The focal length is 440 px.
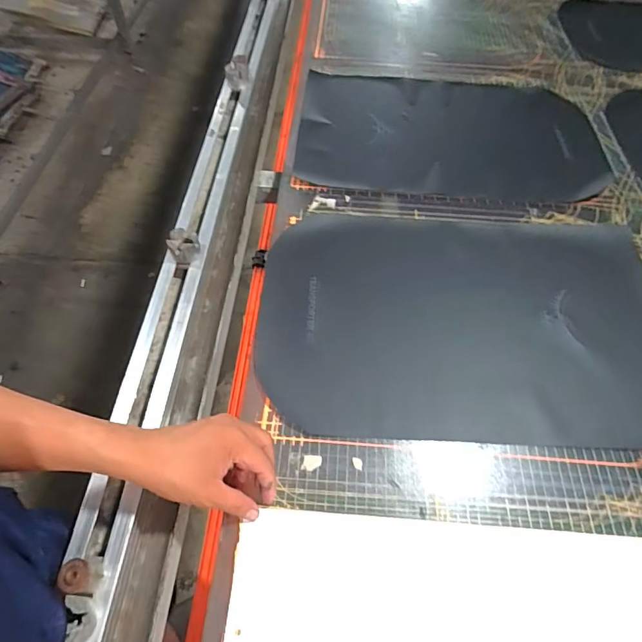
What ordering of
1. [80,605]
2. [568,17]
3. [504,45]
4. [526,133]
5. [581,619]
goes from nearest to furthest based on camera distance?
1. [80,605]
2. [581,619]
3. [526,133]
4. [504,45]
5. [568,17]

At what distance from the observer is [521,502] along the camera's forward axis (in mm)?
436

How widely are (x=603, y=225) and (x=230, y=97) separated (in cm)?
63.0

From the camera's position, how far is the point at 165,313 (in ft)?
1.77

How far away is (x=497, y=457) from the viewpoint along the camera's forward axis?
18.18 inches

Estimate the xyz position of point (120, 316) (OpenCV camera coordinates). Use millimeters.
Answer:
(-682, -16, 1508)

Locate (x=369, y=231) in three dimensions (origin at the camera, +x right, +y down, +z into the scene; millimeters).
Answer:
(64, -119, 593)

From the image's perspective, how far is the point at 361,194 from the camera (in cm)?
67.4

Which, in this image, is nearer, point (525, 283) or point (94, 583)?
point (94, 583)

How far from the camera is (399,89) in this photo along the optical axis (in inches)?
32.38

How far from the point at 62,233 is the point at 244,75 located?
1224mm

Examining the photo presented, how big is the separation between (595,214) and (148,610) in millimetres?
733

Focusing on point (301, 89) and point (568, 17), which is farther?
point (568, 17)

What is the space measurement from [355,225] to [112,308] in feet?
3.86

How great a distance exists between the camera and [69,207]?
5.630 ft

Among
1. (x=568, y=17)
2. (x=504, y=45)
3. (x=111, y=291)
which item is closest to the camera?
(x=504, y=45)

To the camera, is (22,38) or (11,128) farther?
(22,38)

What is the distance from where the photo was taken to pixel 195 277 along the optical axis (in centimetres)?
54.3

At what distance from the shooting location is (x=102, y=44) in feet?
7.19

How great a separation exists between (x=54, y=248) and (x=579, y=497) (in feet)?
5.73

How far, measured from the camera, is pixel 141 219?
5.729 feet

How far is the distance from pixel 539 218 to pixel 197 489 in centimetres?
58.2

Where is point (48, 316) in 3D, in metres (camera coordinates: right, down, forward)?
(-0.931, -0.017, 1.516)
